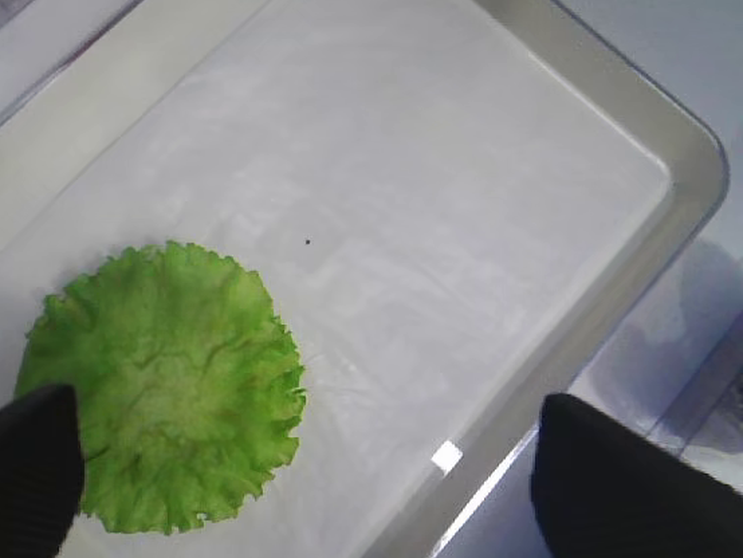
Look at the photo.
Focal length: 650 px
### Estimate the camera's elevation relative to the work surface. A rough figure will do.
Approx. 0.30 m

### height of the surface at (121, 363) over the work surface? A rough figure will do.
Approx. 0.02 m

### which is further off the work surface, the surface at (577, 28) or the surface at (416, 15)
The surface at (577, 28)

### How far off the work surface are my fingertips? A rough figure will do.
Approx. 0.17 m

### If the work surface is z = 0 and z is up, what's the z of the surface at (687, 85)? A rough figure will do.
Approx. 0.00 m

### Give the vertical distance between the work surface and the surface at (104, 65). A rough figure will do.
Approx. 0.02 m

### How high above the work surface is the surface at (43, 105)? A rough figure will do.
Approx. 0.02 m

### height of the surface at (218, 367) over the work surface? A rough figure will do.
Approx. 0.02 m

